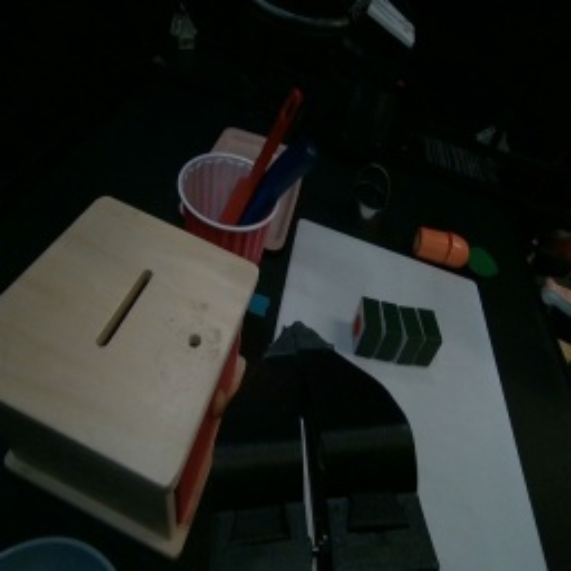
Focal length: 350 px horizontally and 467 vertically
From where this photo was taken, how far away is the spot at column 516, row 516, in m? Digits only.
0.304
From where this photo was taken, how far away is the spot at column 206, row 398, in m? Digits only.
0.204
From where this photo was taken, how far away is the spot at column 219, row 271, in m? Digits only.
0.260
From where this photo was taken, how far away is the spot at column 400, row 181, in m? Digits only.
0.592
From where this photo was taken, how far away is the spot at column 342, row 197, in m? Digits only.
0.531
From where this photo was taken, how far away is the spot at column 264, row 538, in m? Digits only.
0.072
